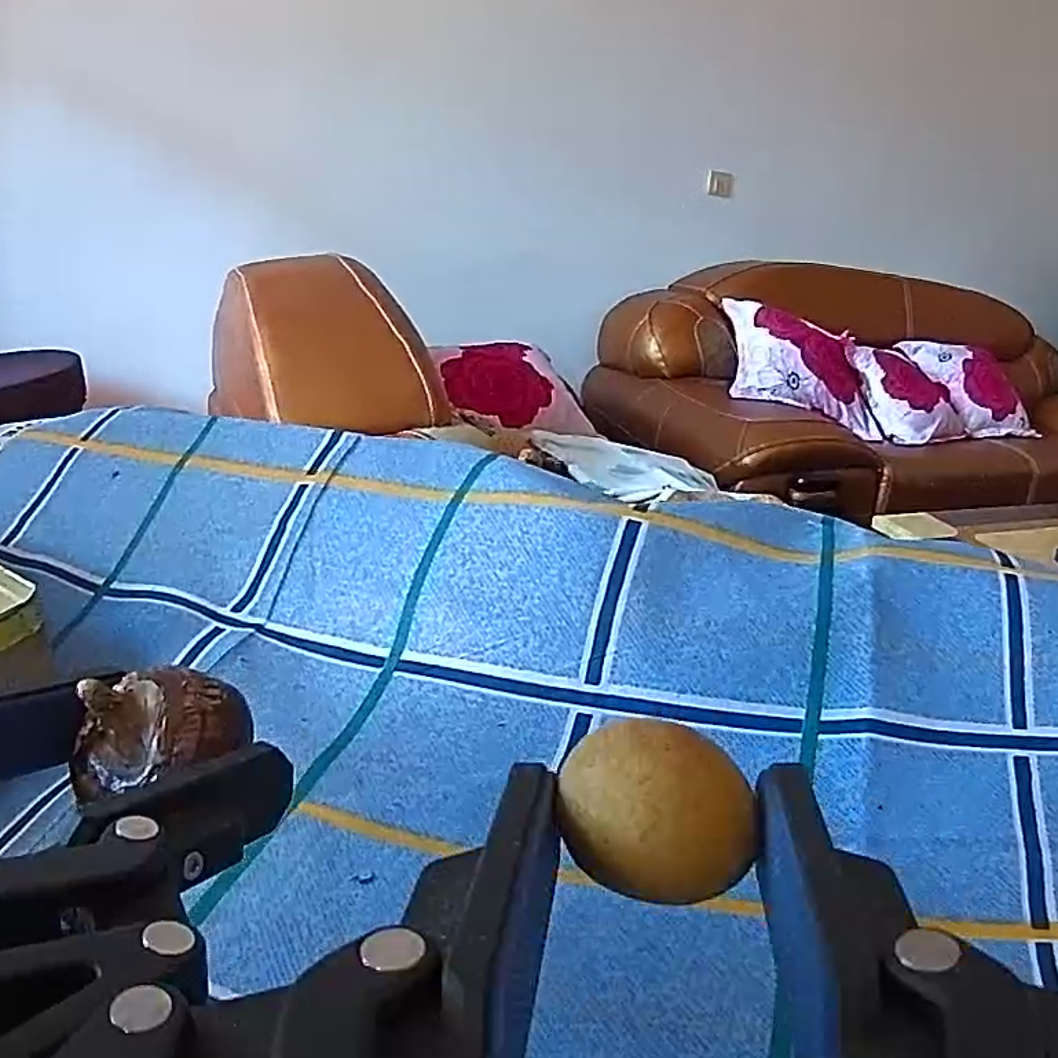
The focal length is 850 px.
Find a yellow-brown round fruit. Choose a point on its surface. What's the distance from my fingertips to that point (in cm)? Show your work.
Where the fingertips would meet: pixel (656, 803), depth ≈ 12.9 cm
Yellow-brown round fruit: pixel (658, 812), depth ≈ 10.7 cm
Ahead = object depth − fingertip depth = 10.7 − 12.9 = -2.2 cm
Right of the fingertips ≈ 0.0 cm
Down from the fingertips ≈ -0.5 cm
Total distance = √(ahead² + right² + down²) = √((-2.2)² + 0.0² + (-0.5)²) = 2.3 cm
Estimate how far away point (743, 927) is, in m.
0.218
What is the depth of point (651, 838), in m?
0.106
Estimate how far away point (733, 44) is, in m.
2.501
